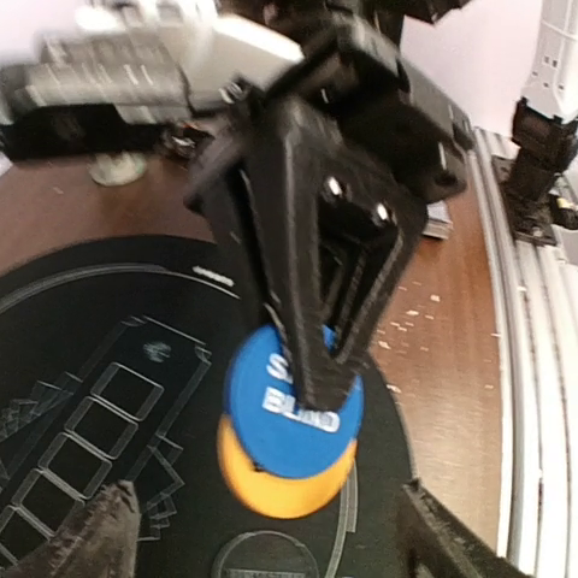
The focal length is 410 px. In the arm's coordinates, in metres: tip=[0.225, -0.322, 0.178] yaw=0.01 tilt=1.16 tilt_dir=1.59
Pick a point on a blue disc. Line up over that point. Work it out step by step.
Blue disc: pixel (294, 442)
Where the gripper would land: (266, 517)
Error right in the image ≈ 0.008 m
Error up in the image ≈ 0.020 m
Image right, in the arm's axes = (cos(yaw), sin(yaw)) = (cos(0.01), sin(0.01)) = (1.000, 0.010)
Image up, in the arm's axes = (-sin(yaw), cos(yaw)) = (-0.010, 1.000)
Move = error right * image right + error up * image up = 0.008 * (1.000, 0.010) + 0.020 * (-0.010, 1.000) = (0.008, 0.020) m
New position = tip + move = (0.225, -0.322) + (0.008, 0.020) = (0.233, -0.302) m
Length of the move = sqrt(0.008^2 + 0.020^2) = 0.022 m
Lined up already (within 0.02 m)? 0.022 >= 0.02, so no
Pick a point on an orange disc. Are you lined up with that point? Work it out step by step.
Orange disc: pixel (272, 496)
Where the gripper would land: (266, 517)
Error right in the image ≈ 0.002 m
Error up in the image ≈ 0.006 m
Image right, in the arm's axes = (cos(yaw), sin(yaw)) = (cos(0.01), sin(0.01)) = (1.000, 0.010)
Image up, in the arm's axes = (-sin(yaw), cos(yaw)) = (-0.010, 1.000)
Move = error right * image right + error up * image up = 0.002 * (1.000, 0.010) + 0.006 * (-0.010, 1.000) = (0.002, 0.006) m
New position = tip + move = (0.225, -0.322) + (0.002, 0.006) = (0.227, -0.316) m
Length of the move = sqrt(0.002^2 + 0.006^2) = 0.006 m
Lined up (within 0.02 m)? 0.006 < 0.02, so yes
